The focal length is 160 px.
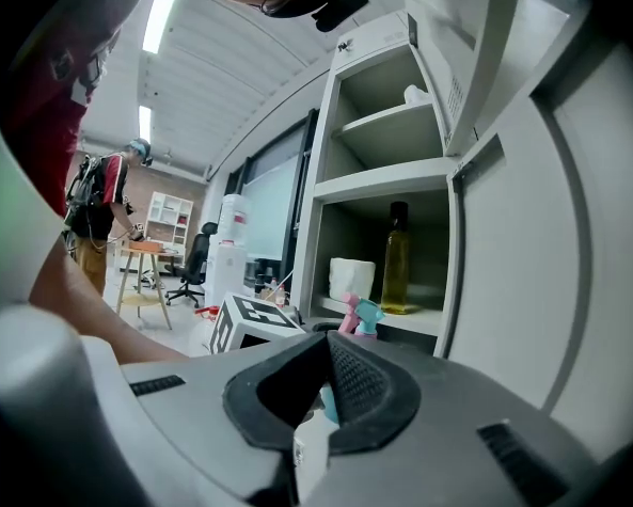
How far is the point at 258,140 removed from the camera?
2204 mm

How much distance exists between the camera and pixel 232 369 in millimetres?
59

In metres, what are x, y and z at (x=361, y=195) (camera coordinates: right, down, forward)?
(0.078, -0.102, 0.268)

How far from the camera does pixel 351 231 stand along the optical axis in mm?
470

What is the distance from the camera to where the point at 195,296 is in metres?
2.10

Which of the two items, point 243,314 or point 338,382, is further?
point 243,314

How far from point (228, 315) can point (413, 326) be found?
253 mm

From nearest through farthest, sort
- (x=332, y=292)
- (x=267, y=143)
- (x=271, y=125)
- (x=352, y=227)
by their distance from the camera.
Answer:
(x=332, y=292) < (x=352, y=227) < (x=271, y=125) < (x=267, y=143)

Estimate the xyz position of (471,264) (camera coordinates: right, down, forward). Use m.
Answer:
(0.171, 0.012, 0.134)

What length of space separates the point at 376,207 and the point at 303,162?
4.611 ft

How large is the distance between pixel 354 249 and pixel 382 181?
0.28 meters

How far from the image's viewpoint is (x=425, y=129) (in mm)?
291

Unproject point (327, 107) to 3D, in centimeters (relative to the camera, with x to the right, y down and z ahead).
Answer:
(2.2, -38.7, 34.0)

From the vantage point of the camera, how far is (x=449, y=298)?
14.7 centimetres

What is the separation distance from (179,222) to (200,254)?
2324mm

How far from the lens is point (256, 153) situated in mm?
2521

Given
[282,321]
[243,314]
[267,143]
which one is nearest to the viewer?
[243,314]

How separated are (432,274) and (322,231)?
420 millimetres

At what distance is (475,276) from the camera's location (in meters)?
0.12

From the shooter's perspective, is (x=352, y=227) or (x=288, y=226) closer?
(x=352, y=227)

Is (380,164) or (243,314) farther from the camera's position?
(380,164)

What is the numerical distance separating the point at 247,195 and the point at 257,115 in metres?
1.25

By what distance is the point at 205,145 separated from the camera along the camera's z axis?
2546mm
